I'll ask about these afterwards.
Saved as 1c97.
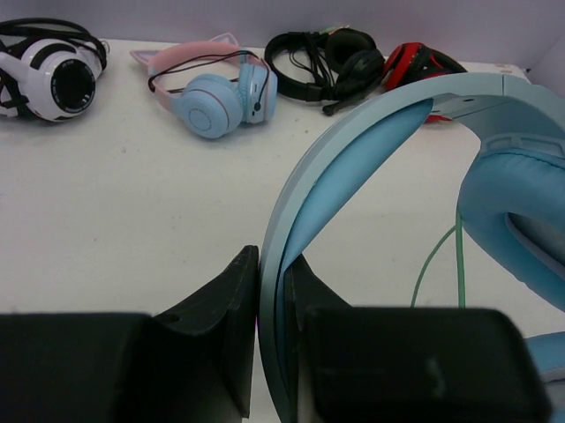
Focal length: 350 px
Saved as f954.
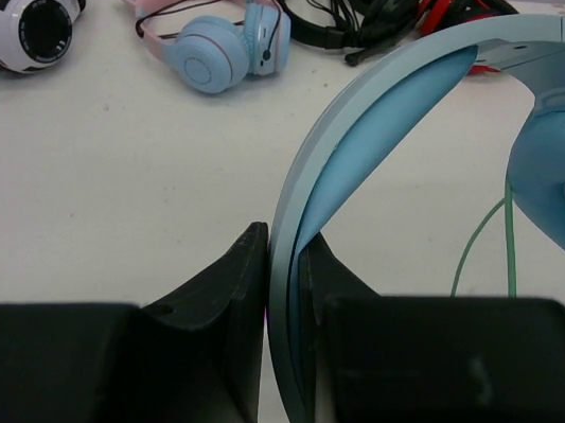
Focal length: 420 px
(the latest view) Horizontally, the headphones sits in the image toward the left.
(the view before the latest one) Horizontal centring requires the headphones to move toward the right.
